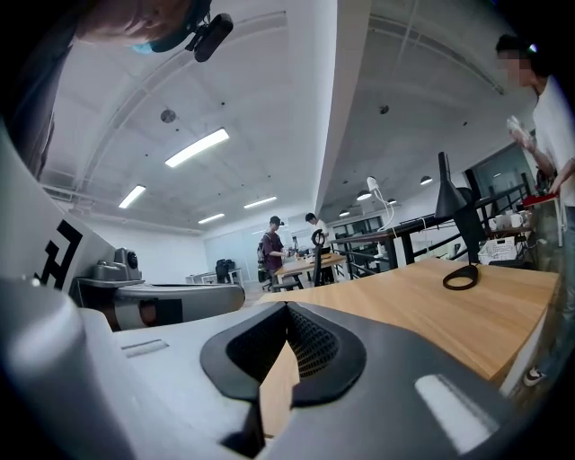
Is pixel (x=215, y=163) nearer to the camera than pixel (x=245, y=339), or the other way round?
=> Pixel (x=245, y=339)
Is pixel (x=265, y=288) located more distant from the camera compared to pixel (x=383, y=311)? (yes/no)
=> Yes
Report the point-to-point distance between pixel (x=164, y=225) and pixel (x=265, y=288).
=> Roughly 14.0ft
the depth at pixel (x=164, y=225)?
=> Roughly 12.9ft
How far is pixel (x=162, y=236) from me, looking through this camera?
=> Roughly 13.1ft
